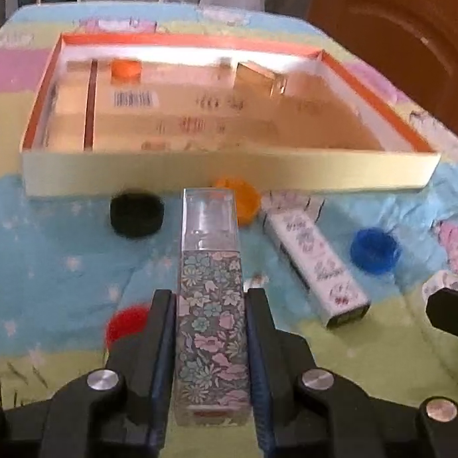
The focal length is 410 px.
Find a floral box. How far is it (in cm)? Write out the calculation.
Location: (210, 316)
Endpoints: (178, 307), (245, 306)
Size in pixels = √((245 − 178)² + (307 − 306)²) = 67 px
Physical size ≈ 1.9 cm
Depth = focal length × physical size ÷ size in pixels = 410 × 1.9 ÷ 67 = 11.6 cm
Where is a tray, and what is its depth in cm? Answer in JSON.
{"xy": [271, 172], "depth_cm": 25.8}
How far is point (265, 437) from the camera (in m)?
0.069
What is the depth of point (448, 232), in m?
0.264
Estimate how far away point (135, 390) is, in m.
0.075
